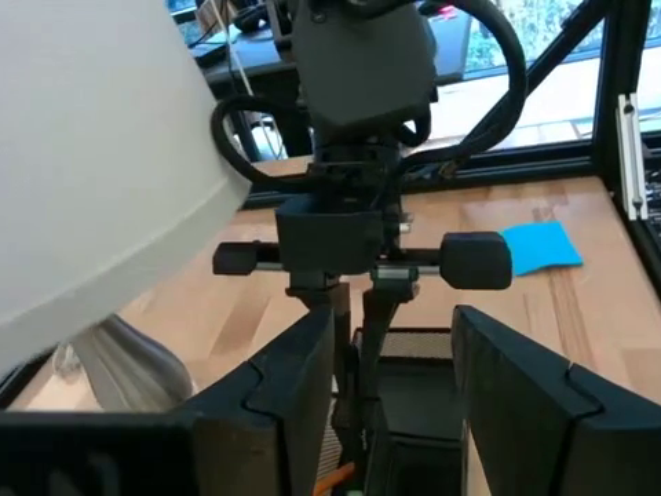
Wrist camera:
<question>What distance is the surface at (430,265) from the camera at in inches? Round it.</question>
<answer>11 inches</answer>
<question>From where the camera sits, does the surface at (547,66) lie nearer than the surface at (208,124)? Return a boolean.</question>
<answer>false</answer>
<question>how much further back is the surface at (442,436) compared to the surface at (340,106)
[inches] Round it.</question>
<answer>6 inches</answer>
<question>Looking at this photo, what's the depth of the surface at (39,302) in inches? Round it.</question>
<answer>6 inches</answer>
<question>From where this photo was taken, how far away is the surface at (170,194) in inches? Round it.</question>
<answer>7 inches</answer>
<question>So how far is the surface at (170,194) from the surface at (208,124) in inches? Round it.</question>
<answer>2 inches</answer>
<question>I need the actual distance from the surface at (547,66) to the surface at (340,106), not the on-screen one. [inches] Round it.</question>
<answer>17 inches</answer>
